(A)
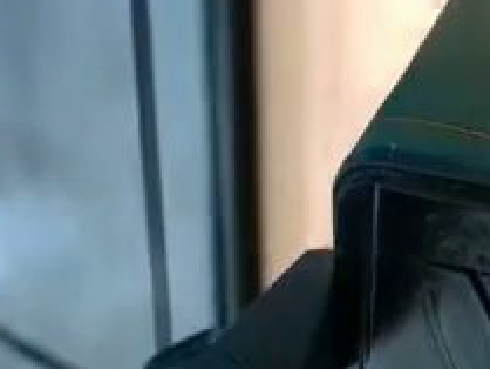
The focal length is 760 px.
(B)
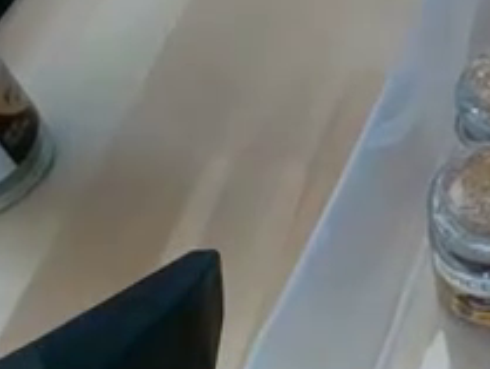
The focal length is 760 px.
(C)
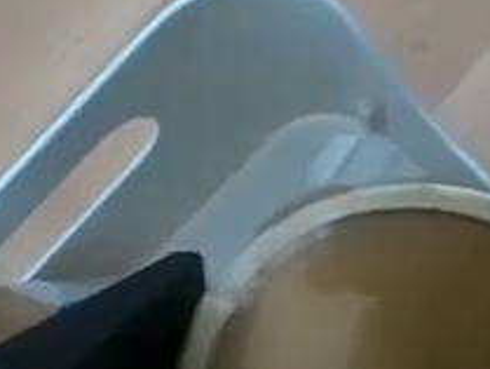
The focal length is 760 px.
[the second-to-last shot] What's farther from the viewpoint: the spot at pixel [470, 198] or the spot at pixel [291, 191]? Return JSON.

{"value": "spot at pixel [291, 191]"}

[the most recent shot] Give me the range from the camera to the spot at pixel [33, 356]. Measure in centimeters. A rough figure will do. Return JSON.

{"value_cm": 8}

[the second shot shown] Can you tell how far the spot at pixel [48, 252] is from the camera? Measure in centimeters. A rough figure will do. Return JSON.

{"value_cm": 31}

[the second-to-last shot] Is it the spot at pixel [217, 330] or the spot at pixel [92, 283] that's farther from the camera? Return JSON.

{"value": "spot at pixel [92, 283]"}

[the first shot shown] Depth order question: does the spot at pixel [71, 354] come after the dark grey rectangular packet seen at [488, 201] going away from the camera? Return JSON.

{"value": true}

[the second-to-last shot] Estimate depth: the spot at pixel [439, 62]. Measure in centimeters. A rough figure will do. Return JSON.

{"value_cm": 32}

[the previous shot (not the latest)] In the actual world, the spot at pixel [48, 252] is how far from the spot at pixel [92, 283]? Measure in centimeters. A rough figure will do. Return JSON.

{"value_cm": 3}

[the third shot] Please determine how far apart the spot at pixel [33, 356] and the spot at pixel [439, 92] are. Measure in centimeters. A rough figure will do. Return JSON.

{"value_cm": 15}

